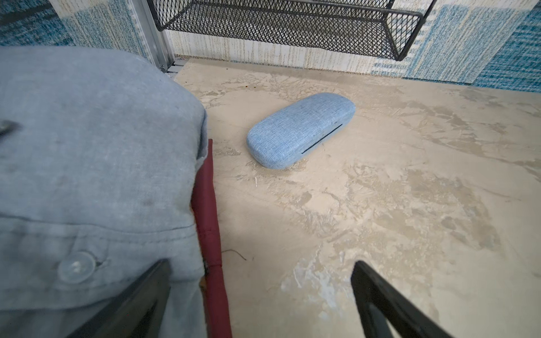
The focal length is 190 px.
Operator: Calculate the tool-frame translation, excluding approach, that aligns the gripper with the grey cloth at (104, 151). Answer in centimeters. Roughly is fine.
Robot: Left 8 cm, up 5 cm
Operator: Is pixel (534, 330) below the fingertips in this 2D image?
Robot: Yes
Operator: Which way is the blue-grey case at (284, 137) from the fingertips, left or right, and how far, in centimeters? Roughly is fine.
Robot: Right 3 cm
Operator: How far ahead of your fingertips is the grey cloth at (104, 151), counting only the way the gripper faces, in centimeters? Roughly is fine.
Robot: Roughly 3 cm
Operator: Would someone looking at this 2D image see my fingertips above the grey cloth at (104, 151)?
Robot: No
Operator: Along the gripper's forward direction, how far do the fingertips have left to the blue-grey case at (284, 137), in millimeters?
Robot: Roughly 133 mm
